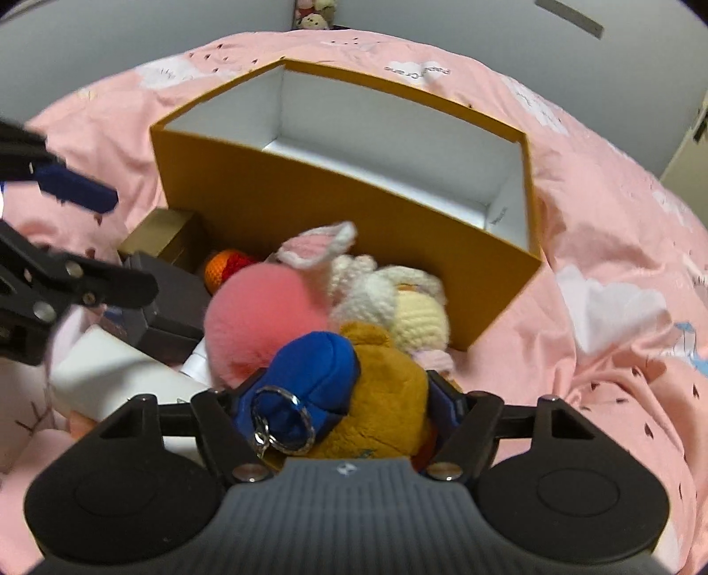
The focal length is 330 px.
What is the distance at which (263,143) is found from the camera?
0.378 metres

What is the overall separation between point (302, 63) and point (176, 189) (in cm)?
21.7

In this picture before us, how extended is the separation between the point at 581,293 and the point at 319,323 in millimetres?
300

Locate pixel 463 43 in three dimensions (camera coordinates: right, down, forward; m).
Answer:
(0.659, -1.487, 1.422)

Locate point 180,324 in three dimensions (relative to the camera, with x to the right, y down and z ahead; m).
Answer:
(-0.104, 0.016, 0.183)

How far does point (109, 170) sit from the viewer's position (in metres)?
0.247

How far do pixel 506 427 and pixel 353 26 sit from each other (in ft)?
7.790

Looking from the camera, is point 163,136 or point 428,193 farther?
point 428,193

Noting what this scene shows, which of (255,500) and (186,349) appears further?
(186,349)

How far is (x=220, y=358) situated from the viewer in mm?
164

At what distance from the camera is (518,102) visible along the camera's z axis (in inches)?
25.57

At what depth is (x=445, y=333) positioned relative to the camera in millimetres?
185

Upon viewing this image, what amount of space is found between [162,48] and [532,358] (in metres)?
1.741

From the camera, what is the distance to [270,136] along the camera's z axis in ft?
1.263

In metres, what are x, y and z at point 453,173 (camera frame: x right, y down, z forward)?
(0.123, -0.149, 0.362)

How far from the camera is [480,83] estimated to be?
649mm

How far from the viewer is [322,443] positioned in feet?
0.345

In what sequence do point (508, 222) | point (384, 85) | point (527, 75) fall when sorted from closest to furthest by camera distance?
point (508, 222) < point (384, 85) < point (527, 75)

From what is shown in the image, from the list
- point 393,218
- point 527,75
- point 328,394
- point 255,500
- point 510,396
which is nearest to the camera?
point 255,500

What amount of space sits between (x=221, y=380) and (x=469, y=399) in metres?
0.137

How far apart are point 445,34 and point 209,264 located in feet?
6.709

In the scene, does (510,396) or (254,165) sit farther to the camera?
(510,396)

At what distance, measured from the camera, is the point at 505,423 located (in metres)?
0.082
